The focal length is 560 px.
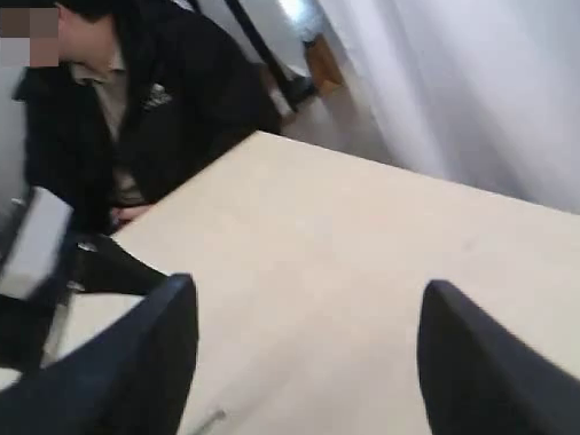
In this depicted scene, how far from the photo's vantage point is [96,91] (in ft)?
3.876

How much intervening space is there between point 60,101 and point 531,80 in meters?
0.901

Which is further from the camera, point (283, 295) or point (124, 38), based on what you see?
point (124, 38)

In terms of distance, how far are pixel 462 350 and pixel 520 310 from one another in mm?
407

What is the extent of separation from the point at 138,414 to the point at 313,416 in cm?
42.1

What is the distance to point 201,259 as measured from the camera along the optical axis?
2.523 feet

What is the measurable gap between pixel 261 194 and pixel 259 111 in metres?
0.381

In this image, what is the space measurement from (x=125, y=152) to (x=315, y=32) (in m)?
2.139

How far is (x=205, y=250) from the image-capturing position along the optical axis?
78.2cm

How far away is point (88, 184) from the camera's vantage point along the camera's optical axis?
125.1 cm

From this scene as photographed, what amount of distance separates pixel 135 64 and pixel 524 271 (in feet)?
2.876

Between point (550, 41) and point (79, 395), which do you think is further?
point (550, 41)

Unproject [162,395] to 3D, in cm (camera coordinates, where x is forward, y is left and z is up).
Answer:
(9.7, 2.1, -2.9)

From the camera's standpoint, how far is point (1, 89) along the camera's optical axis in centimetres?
276.4

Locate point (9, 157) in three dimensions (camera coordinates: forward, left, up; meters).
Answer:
(2.877, 1.416, 0.307)

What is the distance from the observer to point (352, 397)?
1.566ft

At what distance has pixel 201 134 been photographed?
1.191 metres

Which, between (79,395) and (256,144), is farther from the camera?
(256,144)

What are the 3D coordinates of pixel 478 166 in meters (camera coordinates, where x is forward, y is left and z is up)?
(1.101, -0.369, 0.100)

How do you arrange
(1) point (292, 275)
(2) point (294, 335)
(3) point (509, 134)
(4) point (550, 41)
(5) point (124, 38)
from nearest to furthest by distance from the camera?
(2) point (294, 335) → (1) point (292, 275) → (4) point (550, 41) → (3) point (509, 134) → (5) point (124, 38)

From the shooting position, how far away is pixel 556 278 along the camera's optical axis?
47.4 cm

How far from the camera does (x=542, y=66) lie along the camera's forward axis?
822mm

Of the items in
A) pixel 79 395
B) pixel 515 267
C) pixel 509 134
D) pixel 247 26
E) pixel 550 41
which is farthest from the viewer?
pixel 247 26
